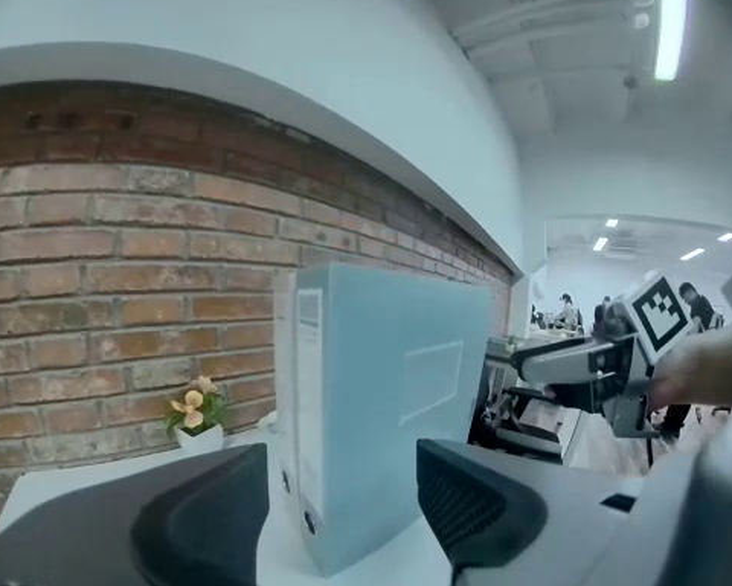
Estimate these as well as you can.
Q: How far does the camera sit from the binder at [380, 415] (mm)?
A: The binder at [380, 415] sits about 169 millimeters away.
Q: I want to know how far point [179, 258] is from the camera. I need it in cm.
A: Point [179, 258] sits about 33.9 centimeters away.
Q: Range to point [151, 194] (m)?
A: 0.298 meters.
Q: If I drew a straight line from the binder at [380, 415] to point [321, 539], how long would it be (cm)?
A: About 14.5 centimeters apart.
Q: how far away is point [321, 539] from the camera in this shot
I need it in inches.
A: 5.5 inches.
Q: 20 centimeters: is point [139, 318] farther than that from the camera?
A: yes
